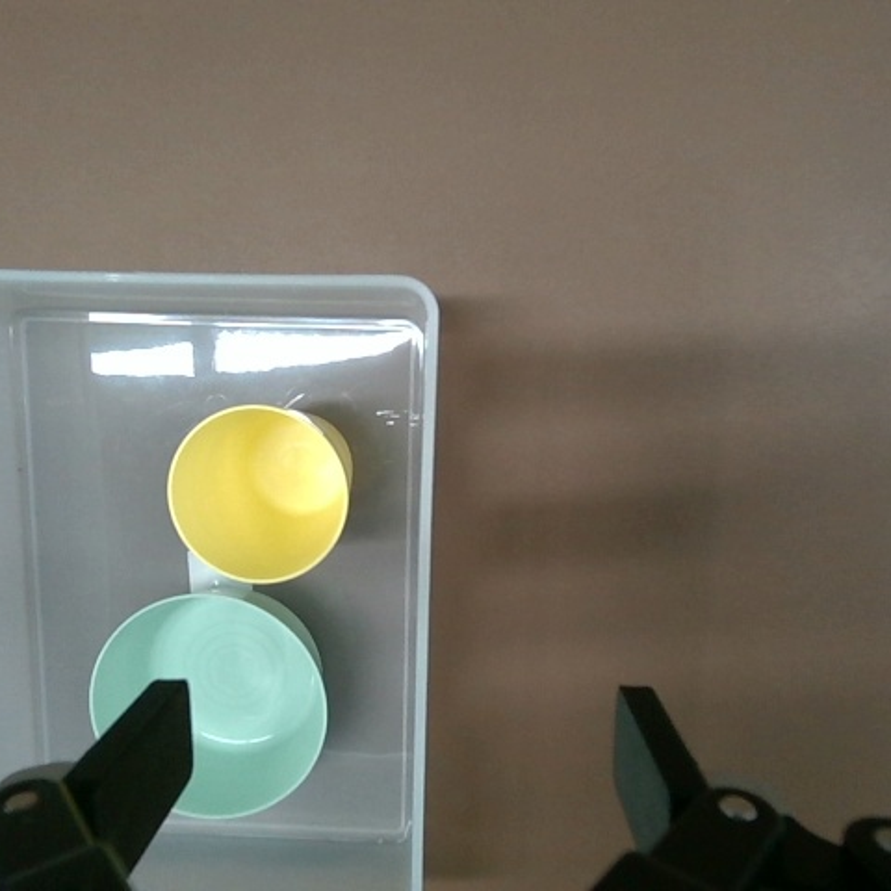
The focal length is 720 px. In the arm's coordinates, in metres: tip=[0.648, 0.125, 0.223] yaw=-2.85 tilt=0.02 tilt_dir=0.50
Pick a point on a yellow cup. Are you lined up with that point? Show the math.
Yellow cup: at (262, 472)
Spot straight below the gripper: (434, 575)
Gap right in the picture ~ -0.093 m
Gap up in the picture ~ 0.034 m
Picture right, in the arm's axes = (cos(yaw), sin(yaw)) = (cos(-2.85), sin(-2.85)) = (-0.958, -0.287)
Picture up, in the arm's axes = (-sin(yaw), cos(yaw)) = (0.287, -0.958)
Move = gap right * picture right + gap up * picture up = -0.093 * (-0.958, -0.287) + 0.034 * (0.287, -0.958) = (0.099, -0.006) m
New position = tip + move = (0.648, 0.125) + (0.099, -0.006) = (0.747, 0.119) m
Distance to move = sqrt(0.099**2 + (-0.006)**2) = 0.099 m
Lined up (within 0.02 m)? 0.099 >= 0.02, so no
